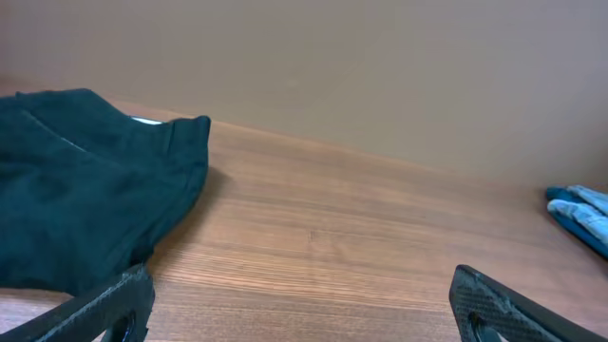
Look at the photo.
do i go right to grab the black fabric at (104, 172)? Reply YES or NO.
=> NO
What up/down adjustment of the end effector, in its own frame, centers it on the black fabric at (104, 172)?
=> down: 71 mm
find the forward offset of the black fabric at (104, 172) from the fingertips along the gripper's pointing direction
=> 219 mm
